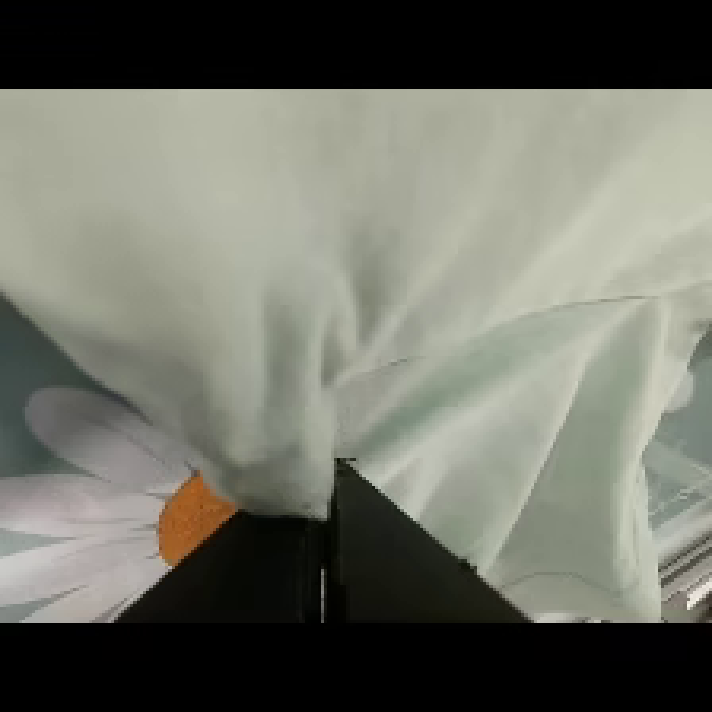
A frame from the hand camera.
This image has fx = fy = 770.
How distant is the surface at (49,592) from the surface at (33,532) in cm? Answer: Around 1.8 cm
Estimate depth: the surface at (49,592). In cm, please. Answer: Around 14.9 cm
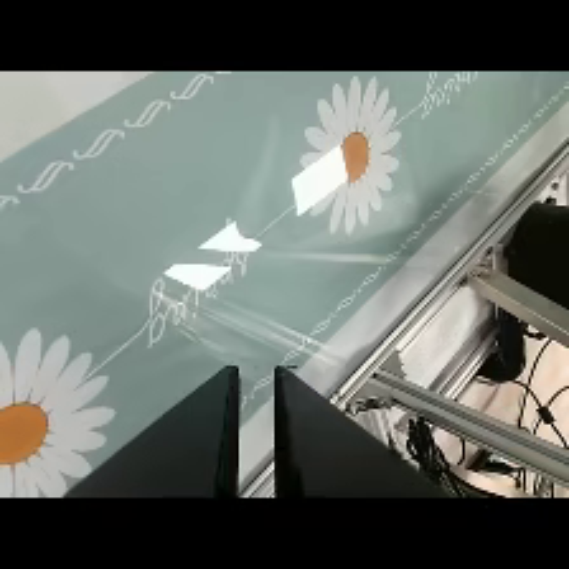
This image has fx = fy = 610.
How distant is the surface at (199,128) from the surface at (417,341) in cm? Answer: Around 35.6 cm
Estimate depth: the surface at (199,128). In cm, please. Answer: Around 37.1 cm
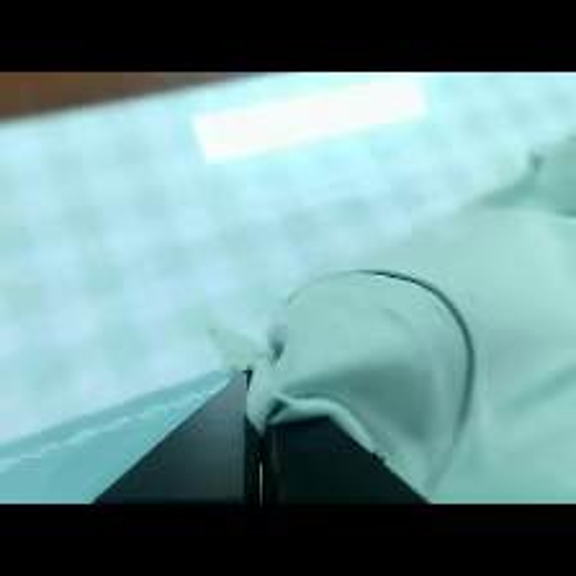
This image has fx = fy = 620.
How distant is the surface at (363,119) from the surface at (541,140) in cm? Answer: Around 26.0 cm
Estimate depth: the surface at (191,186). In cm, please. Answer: Around 71.6 cm
